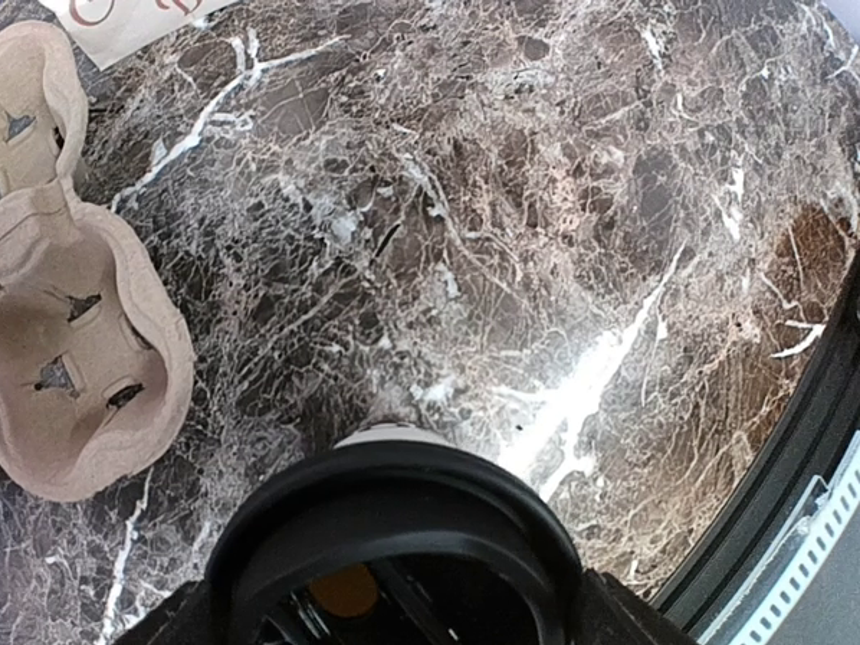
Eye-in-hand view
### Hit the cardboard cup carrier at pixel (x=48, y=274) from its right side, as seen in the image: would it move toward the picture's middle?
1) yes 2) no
2)

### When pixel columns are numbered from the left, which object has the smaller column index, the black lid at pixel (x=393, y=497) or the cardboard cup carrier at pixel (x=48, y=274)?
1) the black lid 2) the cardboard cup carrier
2)

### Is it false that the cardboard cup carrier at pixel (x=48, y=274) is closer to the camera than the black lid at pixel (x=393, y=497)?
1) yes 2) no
1)

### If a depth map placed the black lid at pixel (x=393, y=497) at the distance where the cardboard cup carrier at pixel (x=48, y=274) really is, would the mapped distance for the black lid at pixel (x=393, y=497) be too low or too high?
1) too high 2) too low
1)

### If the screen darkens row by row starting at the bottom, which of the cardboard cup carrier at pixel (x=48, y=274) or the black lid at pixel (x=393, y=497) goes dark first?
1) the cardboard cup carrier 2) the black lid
2)

